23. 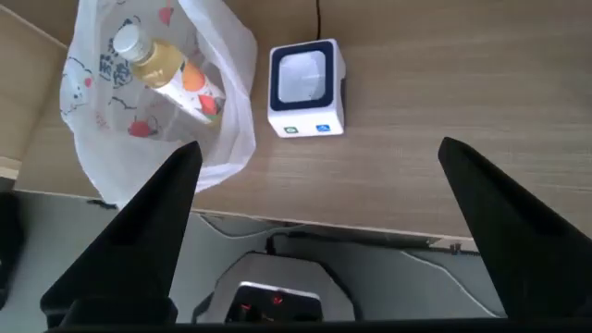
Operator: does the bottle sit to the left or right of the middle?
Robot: Left.
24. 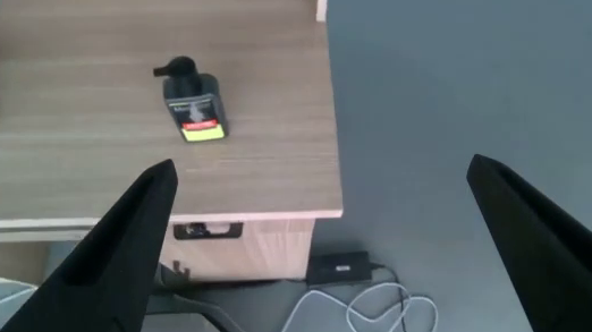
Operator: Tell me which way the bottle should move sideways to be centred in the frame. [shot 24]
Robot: Right.
